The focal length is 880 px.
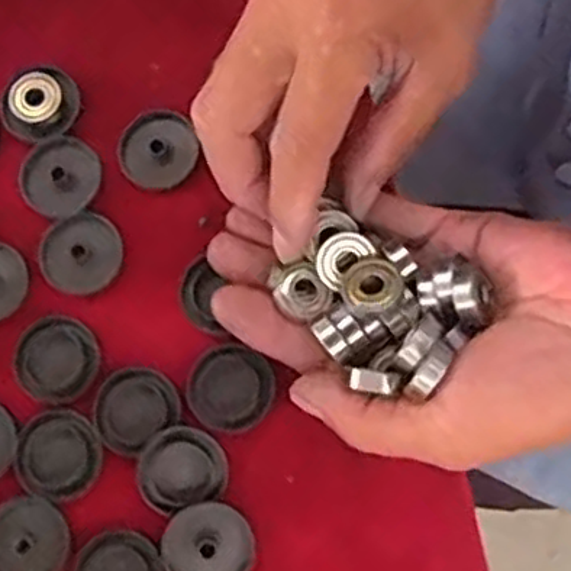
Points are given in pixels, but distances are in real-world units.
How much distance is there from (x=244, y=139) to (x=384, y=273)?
0.07 metres

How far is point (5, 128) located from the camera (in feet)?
1.22

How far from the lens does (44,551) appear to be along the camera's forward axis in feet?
1.12

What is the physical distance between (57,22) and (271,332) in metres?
0.17

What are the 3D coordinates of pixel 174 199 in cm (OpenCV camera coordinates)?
(-4.5, -3.6, 36.3)

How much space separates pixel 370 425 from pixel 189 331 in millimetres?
91

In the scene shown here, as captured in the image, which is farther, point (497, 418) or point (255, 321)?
point (255, 321)

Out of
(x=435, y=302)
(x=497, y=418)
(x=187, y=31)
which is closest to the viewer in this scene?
(x=497, y=418)

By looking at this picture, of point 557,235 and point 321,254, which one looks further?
point 321,254

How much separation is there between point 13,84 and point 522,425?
24.5 centimetres

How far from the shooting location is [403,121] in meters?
0.30

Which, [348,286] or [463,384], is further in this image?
[348,286]

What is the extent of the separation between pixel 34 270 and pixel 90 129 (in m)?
0.06

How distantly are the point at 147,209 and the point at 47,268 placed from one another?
0.05 meters

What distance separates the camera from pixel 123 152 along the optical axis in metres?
0.37

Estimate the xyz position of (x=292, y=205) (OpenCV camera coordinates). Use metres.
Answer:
(0.002, -0.027, 0.299)

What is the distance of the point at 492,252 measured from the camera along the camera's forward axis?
303 millimetres

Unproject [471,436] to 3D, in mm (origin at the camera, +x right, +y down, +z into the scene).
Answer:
(58, 46, 276)

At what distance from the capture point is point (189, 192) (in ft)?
1.19

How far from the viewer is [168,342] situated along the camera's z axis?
35.3 cm

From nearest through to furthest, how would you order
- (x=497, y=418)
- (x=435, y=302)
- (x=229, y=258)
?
(x=497, y=418) → (x=435, y=302) → (x=229, y=258)

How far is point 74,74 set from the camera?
0.38 m

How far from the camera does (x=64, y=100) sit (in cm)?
37.0
